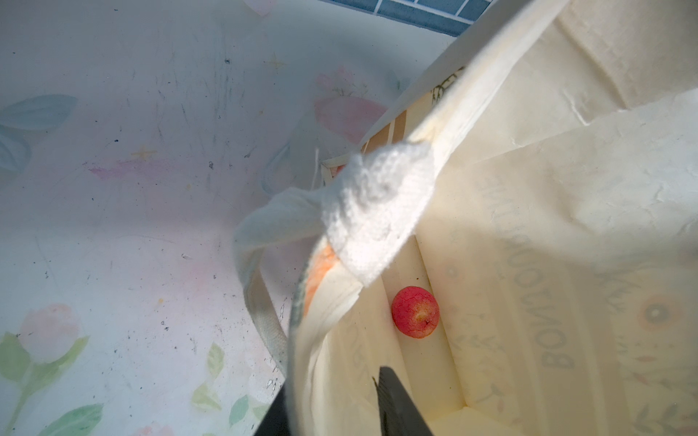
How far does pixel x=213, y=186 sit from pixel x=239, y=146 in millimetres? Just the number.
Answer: 54
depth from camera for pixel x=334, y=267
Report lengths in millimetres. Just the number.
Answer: 70
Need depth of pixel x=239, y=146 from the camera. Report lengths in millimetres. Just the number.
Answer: 297
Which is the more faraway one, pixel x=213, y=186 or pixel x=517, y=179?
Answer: pixel x=213, y=186
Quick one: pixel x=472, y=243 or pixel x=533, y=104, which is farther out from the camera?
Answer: pixel x=472, y=243
